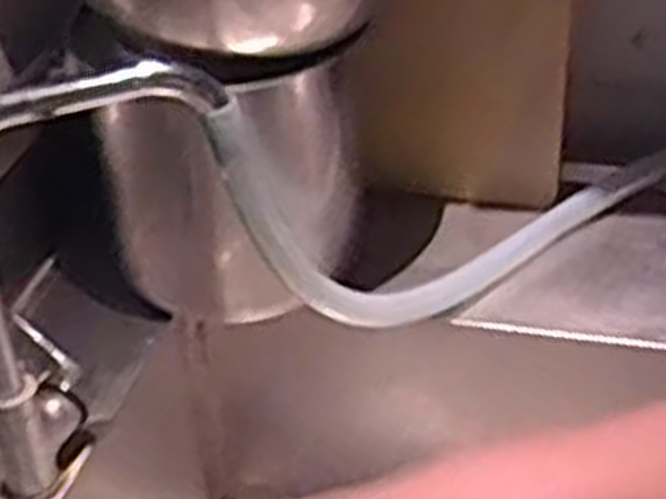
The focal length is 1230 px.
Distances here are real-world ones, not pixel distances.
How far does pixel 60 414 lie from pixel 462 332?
366 mm

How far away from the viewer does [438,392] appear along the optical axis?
122.3cm

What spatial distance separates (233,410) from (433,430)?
221mm

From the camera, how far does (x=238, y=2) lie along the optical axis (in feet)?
3.23

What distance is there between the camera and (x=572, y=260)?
3.882 ft

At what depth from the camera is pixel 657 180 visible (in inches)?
48.71

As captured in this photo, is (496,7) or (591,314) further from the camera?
(496,7)

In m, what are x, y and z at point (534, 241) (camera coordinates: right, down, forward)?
(0.196, -0.008, 1.189)

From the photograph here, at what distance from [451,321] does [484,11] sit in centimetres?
36.7

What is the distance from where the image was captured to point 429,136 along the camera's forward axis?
1331 mm

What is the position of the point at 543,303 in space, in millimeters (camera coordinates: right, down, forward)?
(191, 48, 1111)

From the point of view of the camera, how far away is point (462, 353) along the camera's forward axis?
1.16 m

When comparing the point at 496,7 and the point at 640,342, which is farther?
the point at 496,7

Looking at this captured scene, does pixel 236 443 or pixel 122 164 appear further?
pixel 236 443

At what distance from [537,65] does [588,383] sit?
38.6 centimetres

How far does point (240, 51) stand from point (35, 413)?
327mm

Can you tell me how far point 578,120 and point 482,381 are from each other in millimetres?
376

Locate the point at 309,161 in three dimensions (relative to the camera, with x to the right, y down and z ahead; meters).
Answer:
(-0.022, -0.082, 1.143)

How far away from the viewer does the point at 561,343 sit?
1.11 m

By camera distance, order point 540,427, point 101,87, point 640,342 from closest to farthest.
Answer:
point 101,87 → point 640,342 → point 540,427

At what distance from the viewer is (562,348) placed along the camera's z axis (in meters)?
1.11

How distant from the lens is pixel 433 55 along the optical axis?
129.6 centimetres

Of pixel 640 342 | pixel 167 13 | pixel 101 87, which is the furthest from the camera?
pixel 640 342
